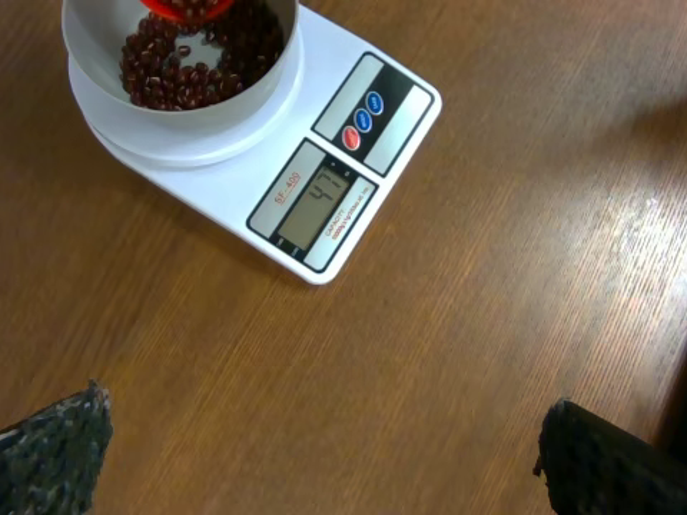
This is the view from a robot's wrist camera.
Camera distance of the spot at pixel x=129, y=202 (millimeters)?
299
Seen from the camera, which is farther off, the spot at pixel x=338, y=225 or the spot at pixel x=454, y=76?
spot at pixel x=454, y=76
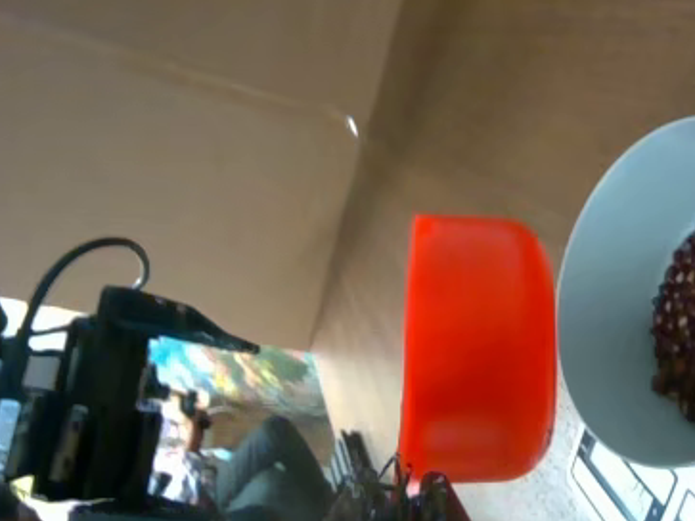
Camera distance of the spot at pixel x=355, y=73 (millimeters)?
967
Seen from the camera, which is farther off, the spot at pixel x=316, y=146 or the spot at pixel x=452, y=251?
spot at pixel x=316, y=146
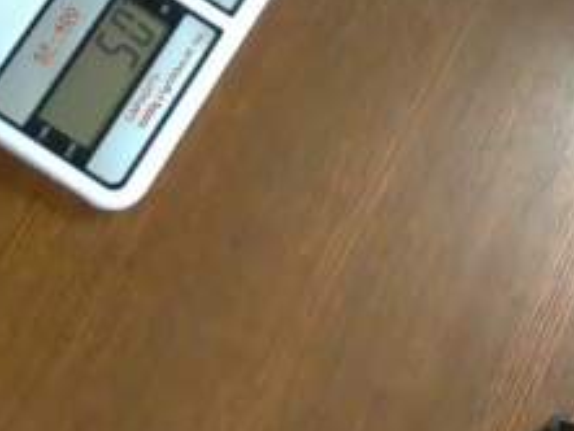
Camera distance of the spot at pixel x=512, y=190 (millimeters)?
318
